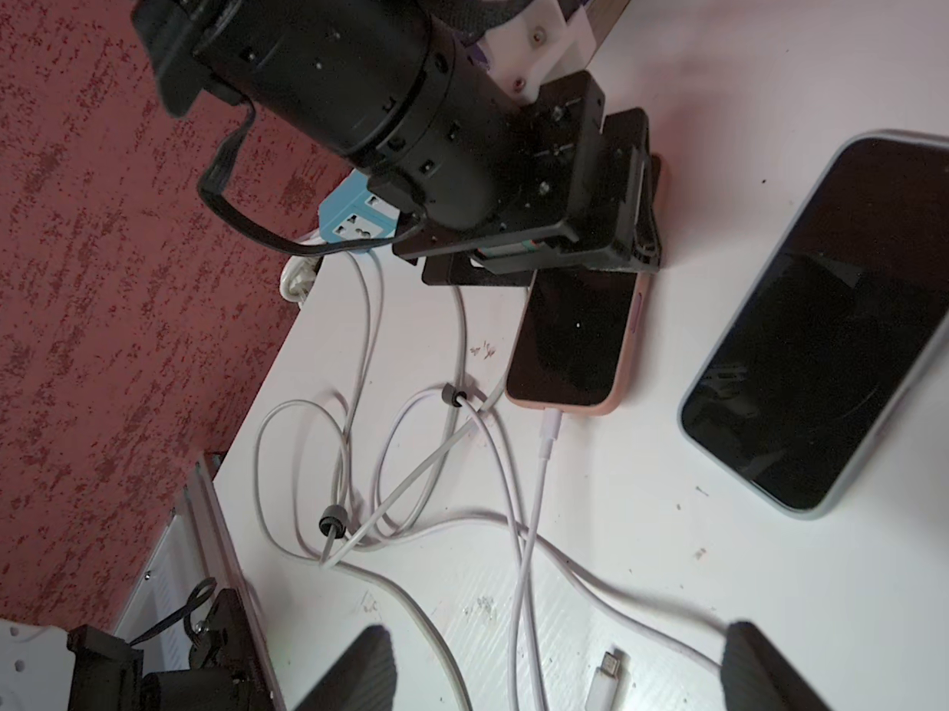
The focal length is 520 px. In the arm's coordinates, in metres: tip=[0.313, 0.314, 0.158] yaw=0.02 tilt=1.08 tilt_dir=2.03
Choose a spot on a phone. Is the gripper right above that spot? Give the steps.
Phone: pixel (910, 218)
Going straight down, the gripper lands at: (789, 648)
Offset right in the picture ≈ 0.079 m
Offset up in the picture ≈ 0.147 m
Picture right, in the arm's axes = (cos(yaw), sin(yaw)) = (cos(0.02), sin(0.02)) = (1.000, 0.020)
Picture up, in the arm's axes = (-sin(yaw), cos(yaw)) = (-0.020, 1.000)
Move = offset right × picture right + offset up × picture up = 0.079 × (1.000, 0.020) + 0.147 × (-0.020, 1.000) = (0.076, 0.149) m
New position = tip + move = (0.313, 0.314) + (0.076, 0.149) = (0.389, 0.463) m
Distance to move = √(0.076² + 0.149²) = 0.167 m
Lined up (within 0.02 m)? 0.167 ≥ 0.02, so no
